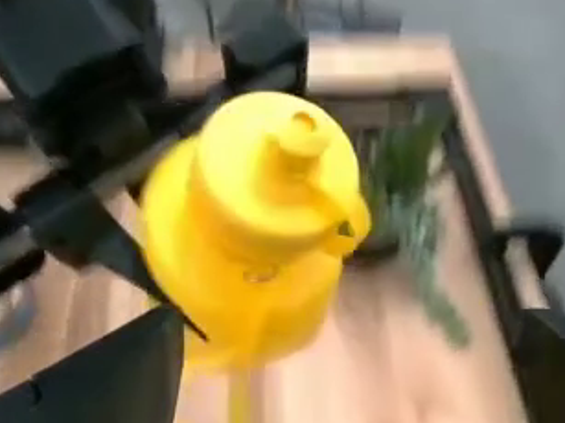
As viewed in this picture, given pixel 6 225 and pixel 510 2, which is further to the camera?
pixel 510 2

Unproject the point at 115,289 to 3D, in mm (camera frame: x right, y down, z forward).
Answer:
(-144, 68, 518)

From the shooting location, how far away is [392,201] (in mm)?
484

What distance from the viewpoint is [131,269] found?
24.1 cm

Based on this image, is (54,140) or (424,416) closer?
(54,140)

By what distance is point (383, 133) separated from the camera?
499 millimetres

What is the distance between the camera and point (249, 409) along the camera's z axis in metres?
0.451

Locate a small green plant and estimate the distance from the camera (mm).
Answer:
(415, 199), 485 mm

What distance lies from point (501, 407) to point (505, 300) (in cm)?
9.0

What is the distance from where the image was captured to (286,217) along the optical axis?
15.6 cm

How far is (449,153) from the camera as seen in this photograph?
0.612m

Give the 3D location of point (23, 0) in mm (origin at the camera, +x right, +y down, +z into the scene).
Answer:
(-87, -71, 205)

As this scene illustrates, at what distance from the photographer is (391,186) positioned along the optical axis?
0.485 metres

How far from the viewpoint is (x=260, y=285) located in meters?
0.179

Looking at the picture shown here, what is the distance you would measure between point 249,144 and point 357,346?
36.0cm

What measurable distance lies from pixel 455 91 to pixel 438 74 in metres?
0.046

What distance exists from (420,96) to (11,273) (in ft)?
1.649

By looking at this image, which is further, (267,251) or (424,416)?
(424,416)
